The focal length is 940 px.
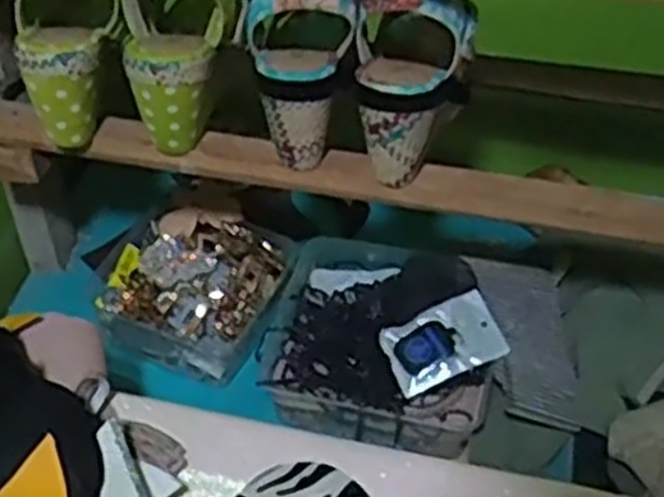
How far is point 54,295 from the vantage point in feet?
3.238

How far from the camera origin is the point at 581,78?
81.0cm

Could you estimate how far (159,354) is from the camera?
87.3 centimetres

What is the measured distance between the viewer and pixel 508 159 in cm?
109.2

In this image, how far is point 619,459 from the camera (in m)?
0.793

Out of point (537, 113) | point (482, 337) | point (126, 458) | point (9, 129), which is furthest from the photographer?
point (537, 113)

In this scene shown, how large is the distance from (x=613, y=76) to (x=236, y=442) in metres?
0.435

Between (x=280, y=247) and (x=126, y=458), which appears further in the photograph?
(x=280, y=247)

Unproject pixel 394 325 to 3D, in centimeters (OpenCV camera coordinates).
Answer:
(5.7, 7.0, 85.3)

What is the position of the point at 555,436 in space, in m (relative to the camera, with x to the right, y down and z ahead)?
(0.194, 0.164, 0.814)

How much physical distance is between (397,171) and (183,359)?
296mm

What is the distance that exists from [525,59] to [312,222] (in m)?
0.300

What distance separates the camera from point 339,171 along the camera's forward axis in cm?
71.3

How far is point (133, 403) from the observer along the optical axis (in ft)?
2.232

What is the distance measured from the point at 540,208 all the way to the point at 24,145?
1.336 feet

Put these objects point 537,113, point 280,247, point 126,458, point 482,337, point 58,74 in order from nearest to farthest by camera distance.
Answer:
point 126,458 < point 58,74 < point 482,337 < point 280,247 < point 537,113

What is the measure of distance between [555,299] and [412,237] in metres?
0.180

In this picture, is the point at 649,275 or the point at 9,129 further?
the point at 649,275

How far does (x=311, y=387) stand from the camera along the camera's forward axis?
813 mm

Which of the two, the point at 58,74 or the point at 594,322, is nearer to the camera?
the point at 58,74

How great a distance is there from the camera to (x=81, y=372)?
0.656 metres

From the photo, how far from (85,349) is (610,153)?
62.8 centimetres

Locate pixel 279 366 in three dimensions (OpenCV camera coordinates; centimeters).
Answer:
(-4.7, 10.5, 82.4)
